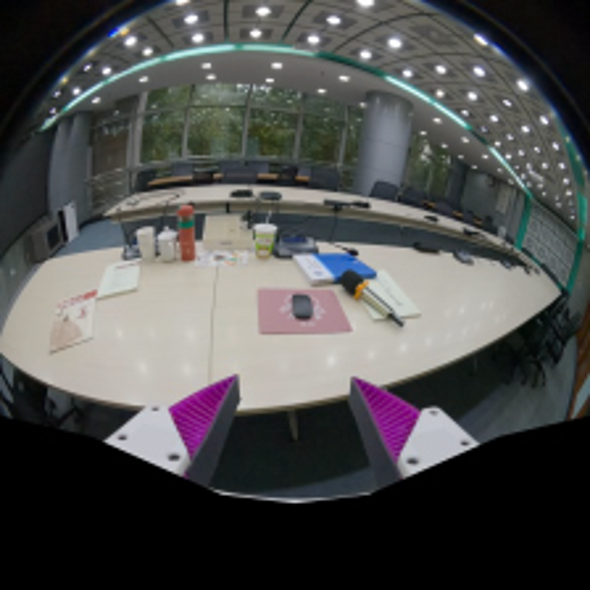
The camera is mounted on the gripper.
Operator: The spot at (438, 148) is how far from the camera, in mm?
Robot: Its depth is about 5603 mm.
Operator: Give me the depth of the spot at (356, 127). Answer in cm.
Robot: Its depth is about 484.1 cm.
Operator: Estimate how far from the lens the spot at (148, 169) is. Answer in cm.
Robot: Close to 386.2 cm.
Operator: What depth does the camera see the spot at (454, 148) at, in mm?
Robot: The depth is 5035 mm.
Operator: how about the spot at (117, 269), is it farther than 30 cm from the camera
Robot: Yes.
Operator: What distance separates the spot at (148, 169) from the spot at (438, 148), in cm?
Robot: I'd say 884.4 cm.
